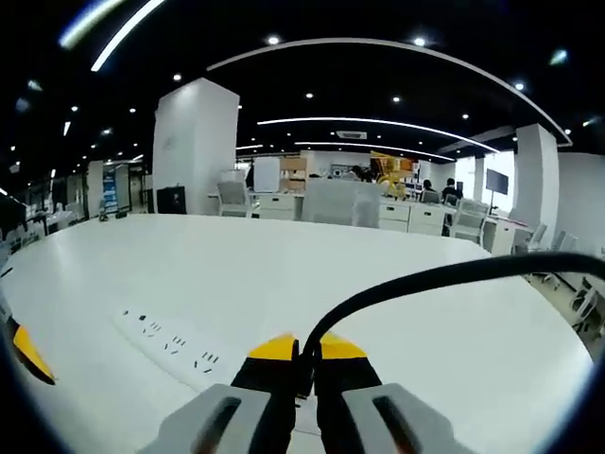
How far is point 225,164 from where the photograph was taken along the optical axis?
9.316ft

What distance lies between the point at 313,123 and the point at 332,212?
183.45 inches

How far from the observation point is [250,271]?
32.0 cm

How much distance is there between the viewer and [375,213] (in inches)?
42.43

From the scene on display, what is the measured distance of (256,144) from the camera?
16.898 ft

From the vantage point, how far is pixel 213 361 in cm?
14.0

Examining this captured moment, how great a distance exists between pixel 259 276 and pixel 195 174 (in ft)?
8.523

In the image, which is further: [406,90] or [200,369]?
[406,90]

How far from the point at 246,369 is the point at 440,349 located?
19.3 centimetres

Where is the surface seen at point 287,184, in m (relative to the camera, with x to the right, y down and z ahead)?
(-0.222, -0.712, 2.492)

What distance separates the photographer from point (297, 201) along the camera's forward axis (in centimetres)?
210.8

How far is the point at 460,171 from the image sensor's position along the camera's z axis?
4562mm

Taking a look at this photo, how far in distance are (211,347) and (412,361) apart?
7.53 inches

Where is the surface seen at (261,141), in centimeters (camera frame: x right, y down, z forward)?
(-124.9, -282.8, 511.5)

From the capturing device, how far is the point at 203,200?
98.81 inches

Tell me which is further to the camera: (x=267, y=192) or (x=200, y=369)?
(x=267, y=192)

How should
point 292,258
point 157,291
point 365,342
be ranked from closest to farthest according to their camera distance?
point 365,342 < point 157,291 < point 292,258
